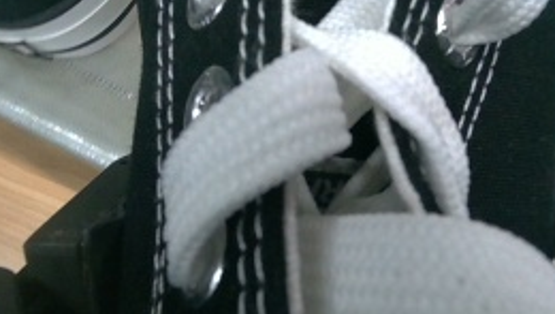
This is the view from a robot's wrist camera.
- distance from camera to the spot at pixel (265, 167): 2in
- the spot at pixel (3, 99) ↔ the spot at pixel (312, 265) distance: 7in
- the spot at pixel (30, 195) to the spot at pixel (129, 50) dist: 10in
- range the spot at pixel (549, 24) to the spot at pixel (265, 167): 2in
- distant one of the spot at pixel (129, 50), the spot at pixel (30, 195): the spot at pixel (30, 195)
